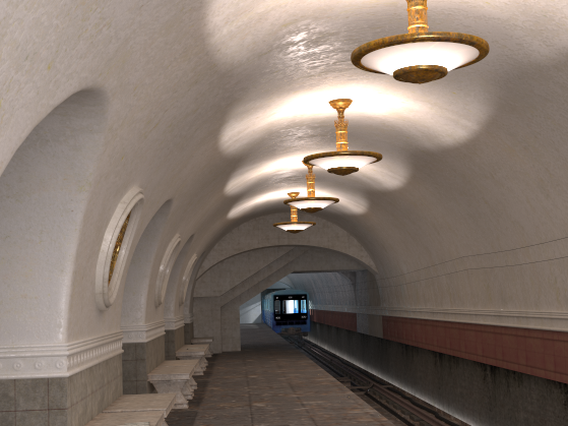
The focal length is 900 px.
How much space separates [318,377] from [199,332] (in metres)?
10.2

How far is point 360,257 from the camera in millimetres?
25782

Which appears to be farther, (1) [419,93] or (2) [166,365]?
(2) [166,365]

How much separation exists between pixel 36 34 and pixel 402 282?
62.6 feet

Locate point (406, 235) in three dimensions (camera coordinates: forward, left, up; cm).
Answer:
(1961, -268, -49)

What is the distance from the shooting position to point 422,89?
10.6 meters

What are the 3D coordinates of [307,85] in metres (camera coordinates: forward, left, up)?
(10.39, -0.27, 1.46)

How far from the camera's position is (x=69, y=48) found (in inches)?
183

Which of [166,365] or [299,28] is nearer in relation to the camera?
[299,28]

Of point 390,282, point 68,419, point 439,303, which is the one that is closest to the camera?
point 68,419

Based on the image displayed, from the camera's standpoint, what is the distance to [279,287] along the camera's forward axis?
64717 mm

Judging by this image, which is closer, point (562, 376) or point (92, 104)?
point (92, 104)

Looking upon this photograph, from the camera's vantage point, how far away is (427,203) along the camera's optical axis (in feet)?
53.3

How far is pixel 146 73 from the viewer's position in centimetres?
633

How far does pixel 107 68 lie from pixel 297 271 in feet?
77.9

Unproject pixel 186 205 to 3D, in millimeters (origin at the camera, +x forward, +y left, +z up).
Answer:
(13523, 1461, 105)

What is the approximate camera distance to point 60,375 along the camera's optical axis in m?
6.90

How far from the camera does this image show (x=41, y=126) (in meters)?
6.25

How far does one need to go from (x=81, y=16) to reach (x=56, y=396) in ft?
11.3

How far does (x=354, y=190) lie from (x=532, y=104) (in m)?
9.89

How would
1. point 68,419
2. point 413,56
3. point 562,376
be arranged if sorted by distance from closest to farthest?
1. point 413,56
2. point 68,419
3. point 562,376

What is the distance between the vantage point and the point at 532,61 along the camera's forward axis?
8453mm

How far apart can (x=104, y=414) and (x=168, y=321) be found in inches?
414
